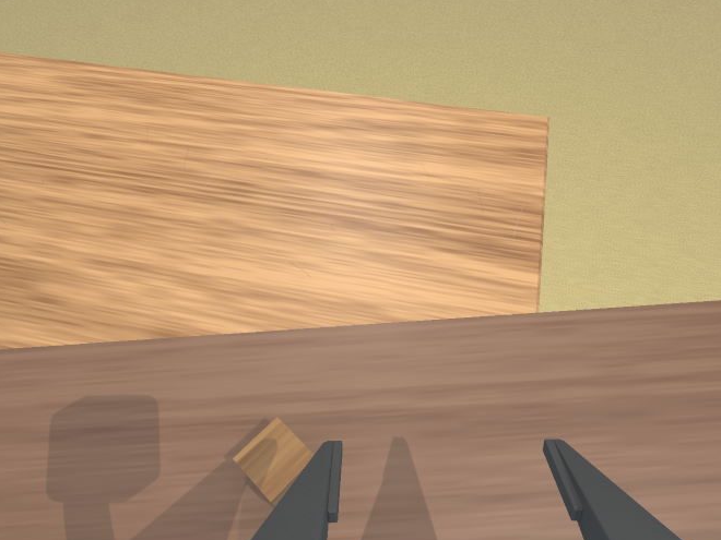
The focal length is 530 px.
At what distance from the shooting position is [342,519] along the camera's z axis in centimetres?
21.8

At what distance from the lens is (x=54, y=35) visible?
1.647 metres

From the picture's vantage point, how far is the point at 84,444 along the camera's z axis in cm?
24.1

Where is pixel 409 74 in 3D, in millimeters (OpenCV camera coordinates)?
(135, -541, 1462)

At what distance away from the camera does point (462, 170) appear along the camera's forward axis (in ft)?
1.069

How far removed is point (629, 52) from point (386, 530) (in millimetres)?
1630

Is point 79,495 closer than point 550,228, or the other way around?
point 79,495

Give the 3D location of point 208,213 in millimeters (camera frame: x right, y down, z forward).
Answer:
(-91, -34, 316)

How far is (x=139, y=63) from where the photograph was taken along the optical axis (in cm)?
154.6

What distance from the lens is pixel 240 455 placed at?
21.2cm

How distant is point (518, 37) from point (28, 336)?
1580 mm

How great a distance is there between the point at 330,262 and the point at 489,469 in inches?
5.26

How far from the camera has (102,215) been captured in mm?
319

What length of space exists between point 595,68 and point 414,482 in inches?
59.58

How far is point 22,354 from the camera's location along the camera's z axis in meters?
0.269
